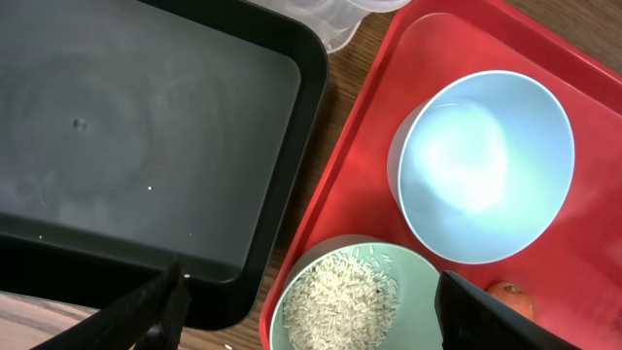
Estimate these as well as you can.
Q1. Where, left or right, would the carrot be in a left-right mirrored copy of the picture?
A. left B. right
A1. A. left

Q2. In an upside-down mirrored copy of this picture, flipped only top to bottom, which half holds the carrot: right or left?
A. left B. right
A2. B. right

